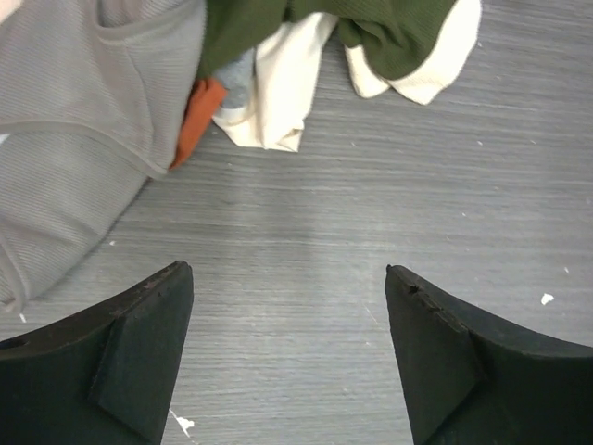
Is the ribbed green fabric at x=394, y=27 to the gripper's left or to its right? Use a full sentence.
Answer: To bring the tool in line with the ribbed green fabric, nudge it right.
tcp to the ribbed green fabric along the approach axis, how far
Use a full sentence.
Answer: In the pointing direction, the distance still to close between the jaws and the ribbed green fabric is 0.149 meters.
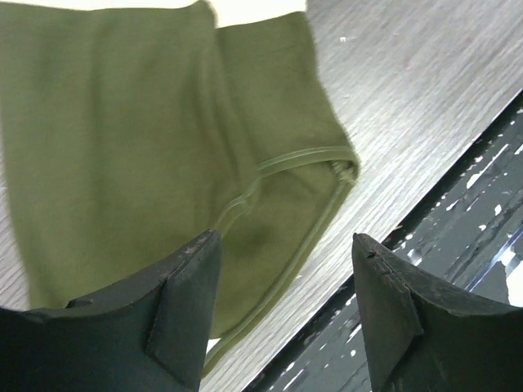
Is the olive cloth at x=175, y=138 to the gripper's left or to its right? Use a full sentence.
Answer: To bring the tool in line with the olive cloth, nudge it left.
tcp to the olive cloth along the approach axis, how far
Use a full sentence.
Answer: In the pointing direction, the distance still to close between the jaws and the olive cloth is 0.062 meters.
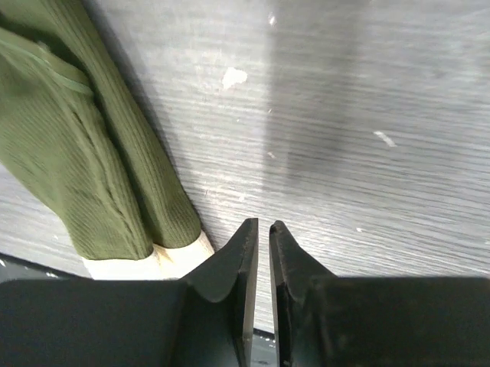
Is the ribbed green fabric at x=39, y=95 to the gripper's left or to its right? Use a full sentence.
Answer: To bring the tool in line with the ribbed green fabric, nudge it left.
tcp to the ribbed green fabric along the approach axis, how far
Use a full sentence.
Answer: In the pointing direction, the distance still to close between the jaws and the ribbed green fabric is 0.043 meters.
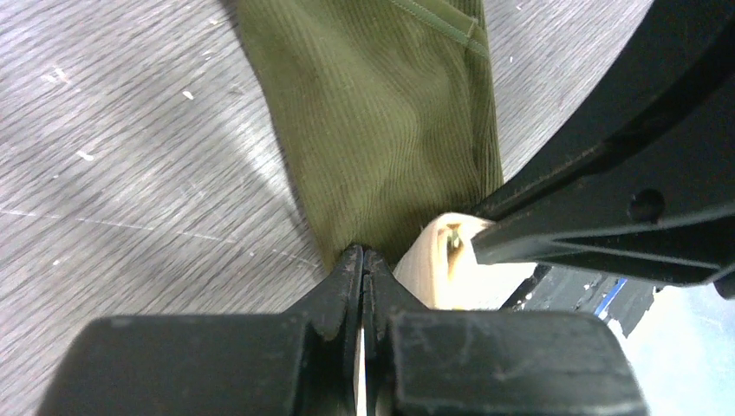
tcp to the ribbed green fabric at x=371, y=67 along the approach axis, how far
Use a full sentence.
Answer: In the pointing direction, the distance still to close between the jaws and the ribbed green fabric is 0.046 meters.
